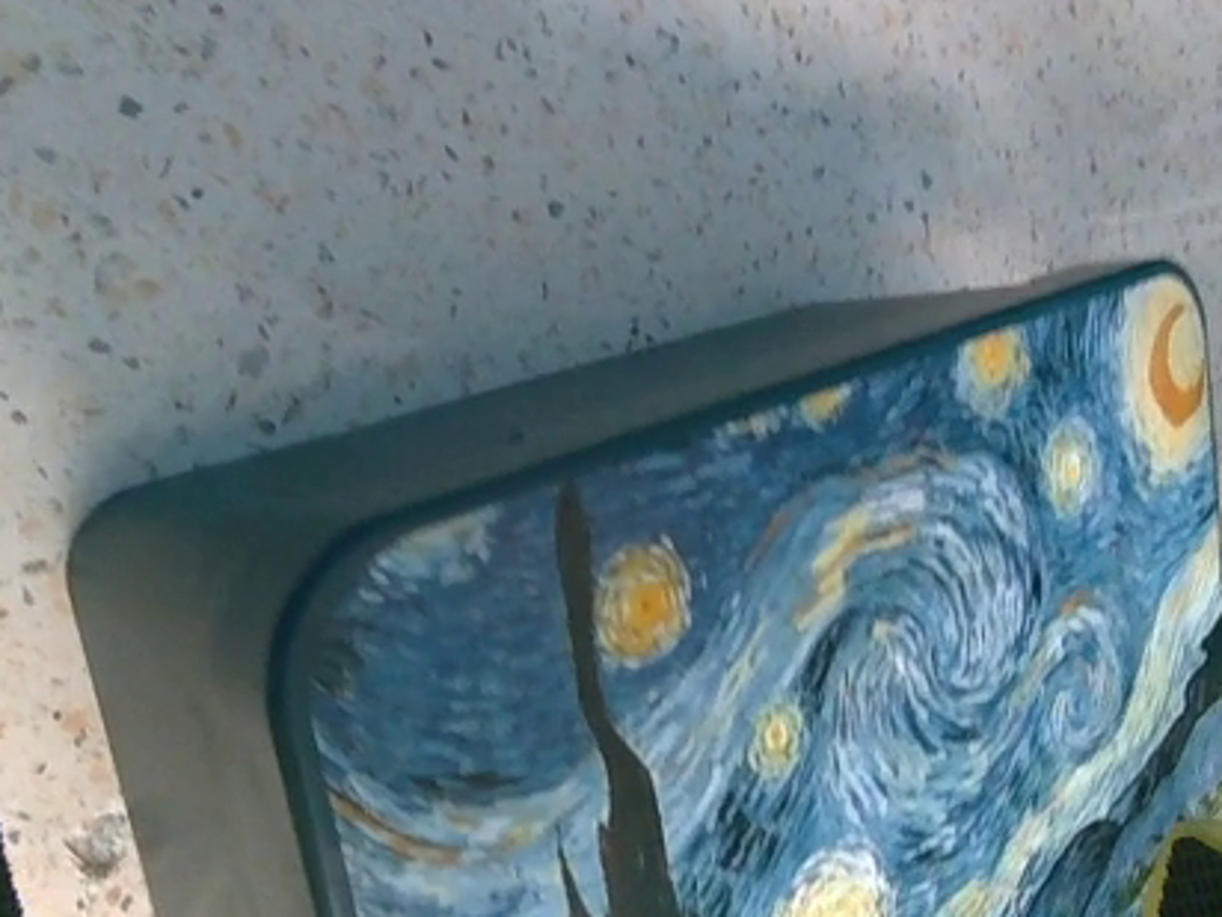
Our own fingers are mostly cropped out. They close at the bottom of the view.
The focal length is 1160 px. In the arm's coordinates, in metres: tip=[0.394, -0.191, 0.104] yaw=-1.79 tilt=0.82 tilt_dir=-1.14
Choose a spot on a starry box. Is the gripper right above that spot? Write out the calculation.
Starry box: at (668, 752)
Going straight down, the gripper lands at: (449, 820)
Offset right in the image ≈ 0.027 m
Offset up in the image ≈ 0.002 m
Image right, in the arm's axes = (cos(yaw), sin(yaw)) = (cos(-1.79), sin(-1.79)) = (-0.217, -0.976)
Image up, in the arm's axes = (-sin(yaw), cos(yaw)) = (0.976, -0.217)
Move = offset right · image right + offset up · image up = 0.027 · (-0.217, -0.976) + 0.002 · (0.976, -0.217) = (-0.004, -0.027) m
New position = tip + move = (0.394, -0.191) + (-0.004, -0.027) = (0.390, -0.218) m
Length of the move = √((-0.004)² + (-0.027)²) = 0.027 m
Lined up (within 0.02 m)? 0.027 ≥ 0.02, so no
